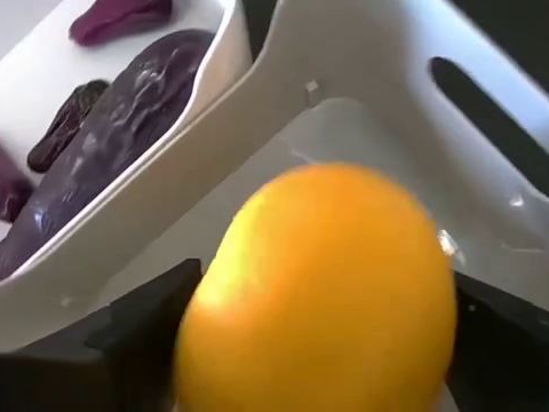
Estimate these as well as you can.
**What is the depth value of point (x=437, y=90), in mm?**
About 168 millimetres.

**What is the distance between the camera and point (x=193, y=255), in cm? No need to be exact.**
It's roughly 18 centimetres from the lens.

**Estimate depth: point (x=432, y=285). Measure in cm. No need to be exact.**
Its depth is about 7 centimetres.

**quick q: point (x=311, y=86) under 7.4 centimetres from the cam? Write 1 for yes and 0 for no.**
0

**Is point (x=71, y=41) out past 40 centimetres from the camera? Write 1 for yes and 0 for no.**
0

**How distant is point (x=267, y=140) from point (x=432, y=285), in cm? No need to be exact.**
I get 12 centimetres.

